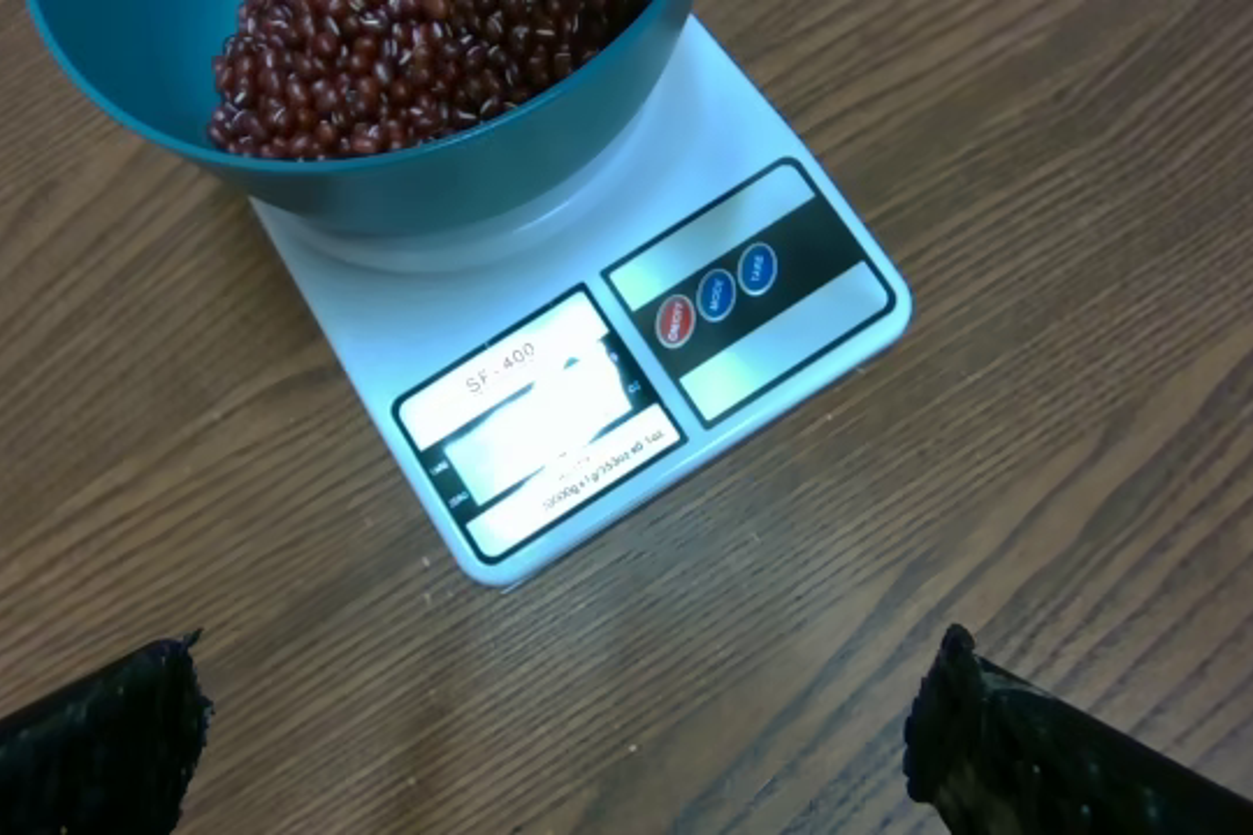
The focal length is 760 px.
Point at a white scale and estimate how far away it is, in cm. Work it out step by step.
Location: (576, 339)
Endpoints: (364, 407), (804, 143)
Span in pixels = √((804 - 364)² + (407 - 143)²) = 513 px
Real span ≈ 15.2 cm
Depth = focal length × real span / span in pixels = 760 × 15.2 / 513 = 22.5 cm
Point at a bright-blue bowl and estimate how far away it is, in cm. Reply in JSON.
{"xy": [133, 47], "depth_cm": 19.0}
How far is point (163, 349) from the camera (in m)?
0.254
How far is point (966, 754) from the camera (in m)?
0.087
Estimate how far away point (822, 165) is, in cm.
24.4
